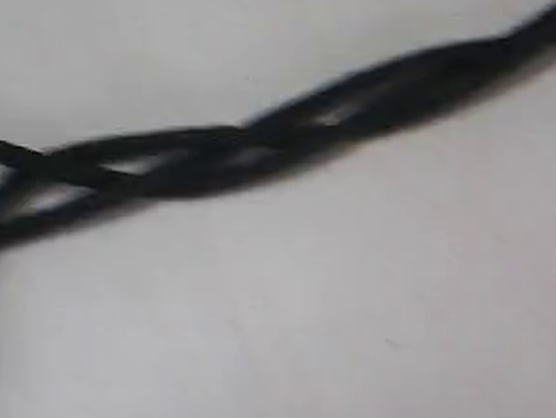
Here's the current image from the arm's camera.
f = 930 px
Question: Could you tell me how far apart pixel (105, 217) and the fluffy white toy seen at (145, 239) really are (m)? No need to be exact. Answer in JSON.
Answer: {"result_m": null}

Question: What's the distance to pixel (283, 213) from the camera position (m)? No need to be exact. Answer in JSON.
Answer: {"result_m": 0.29}

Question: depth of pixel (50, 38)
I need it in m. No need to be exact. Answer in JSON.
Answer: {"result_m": 0.30}

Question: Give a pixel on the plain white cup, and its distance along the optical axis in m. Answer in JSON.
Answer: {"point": null, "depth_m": null}

